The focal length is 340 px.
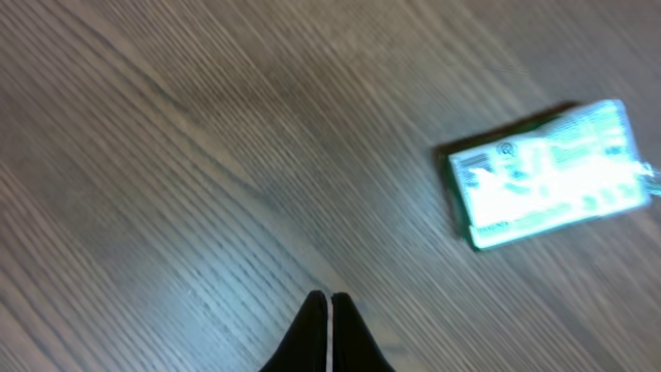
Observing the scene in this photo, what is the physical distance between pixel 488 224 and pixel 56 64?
0.28 metres

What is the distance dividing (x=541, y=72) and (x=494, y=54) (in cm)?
2.9

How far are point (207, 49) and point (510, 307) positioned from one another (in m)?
0.24

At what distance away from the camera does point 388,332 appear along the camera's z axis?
0.21 m

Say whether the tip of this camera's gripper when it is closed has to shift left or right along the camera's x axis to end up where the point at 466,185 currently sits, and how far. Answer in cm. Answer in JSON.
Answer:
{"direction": "right", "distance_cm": 7.0}

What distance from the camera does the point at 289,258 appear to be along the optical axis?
21.3 cm

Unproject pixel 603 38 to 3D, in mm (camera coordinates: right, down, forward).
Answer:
(151, -83, 185)

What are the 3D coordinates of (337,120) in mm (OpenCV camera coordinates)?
(3, -40, 202)

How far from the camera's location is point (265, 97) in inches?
8.07

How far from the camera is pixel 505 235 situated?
0.567 feet

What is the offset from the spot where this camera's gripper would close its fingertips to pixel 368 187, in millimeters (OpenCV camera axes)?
(23, -34, 109)

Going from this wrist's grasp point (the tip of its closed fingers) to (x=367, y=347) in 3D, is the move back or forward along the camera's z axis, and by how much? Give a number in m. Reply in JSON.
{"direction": "back", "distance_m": 0.032}

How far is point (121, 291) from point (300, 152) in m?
0.15

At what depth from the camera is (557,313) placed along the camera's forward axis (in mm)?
200

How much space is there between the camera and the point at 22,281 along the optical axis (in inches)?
9.04

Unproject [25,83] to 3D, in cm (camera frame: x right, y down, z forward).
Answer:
(-20.1, -6.8, 21.8)

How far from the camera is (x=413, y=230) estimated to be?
0.20 m

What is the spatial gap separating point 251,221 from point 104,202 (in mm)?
100

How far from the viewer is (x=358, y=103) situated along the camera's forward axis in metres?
0.20

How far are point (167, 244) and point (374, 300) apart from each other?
138 millimetres

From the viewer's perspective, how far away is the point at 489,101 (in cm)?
19.3

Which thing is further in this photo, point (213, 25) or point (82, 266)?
point (82, 266)

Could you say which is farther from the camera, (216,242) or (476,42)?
(216,242)

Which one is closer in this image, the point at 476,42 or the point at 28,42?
the point at 476,42

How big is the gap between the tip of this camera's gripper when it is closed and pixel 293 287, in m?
0.12
